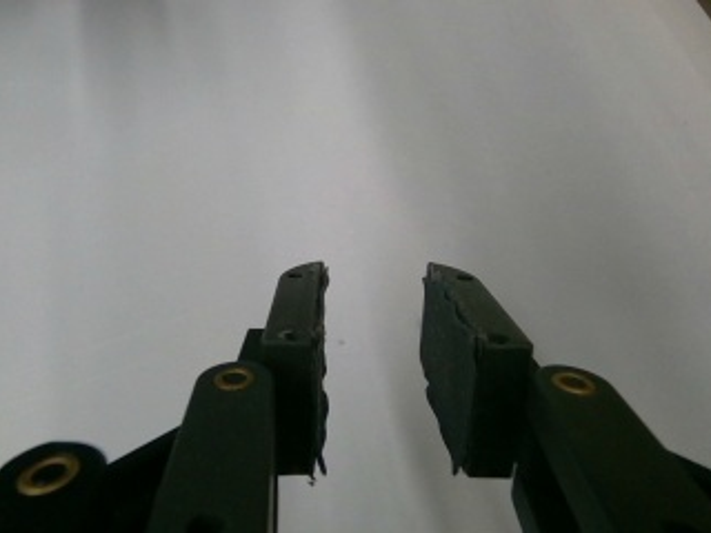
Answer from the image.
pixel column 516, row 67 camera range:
188 mm
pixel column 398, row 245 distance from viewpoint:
166 mm
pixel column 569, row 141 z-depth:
175 mm
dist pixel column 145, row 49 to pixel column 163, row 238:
95 mm
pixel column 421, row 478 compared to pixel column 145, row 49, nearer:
pixel column 421, row 478
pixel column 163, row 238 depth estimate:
174 mm
